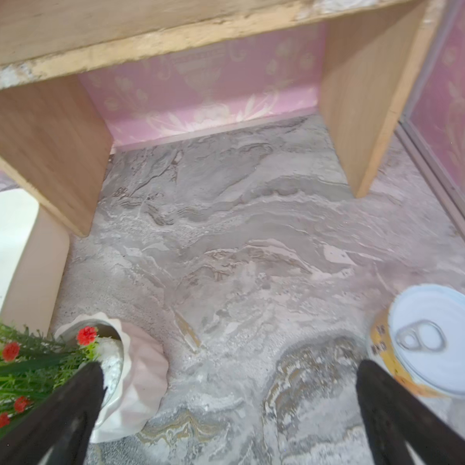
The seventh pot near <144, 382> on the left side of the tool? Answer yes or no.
Yes.

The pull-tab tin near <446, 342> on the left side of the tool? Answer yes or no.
No.

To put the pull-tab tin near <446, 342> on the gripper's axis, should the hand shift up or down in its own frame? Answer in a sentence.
Move the gripper down.

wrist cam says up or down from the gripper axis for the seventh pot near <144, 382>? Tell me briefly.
In the picture, down.

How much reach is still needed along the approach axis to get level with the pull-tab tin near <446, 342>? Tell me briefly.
About 0.076 m, forward only.

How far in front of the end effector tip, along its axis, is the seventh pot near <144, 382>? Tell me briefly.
Looks like 0.077 m.

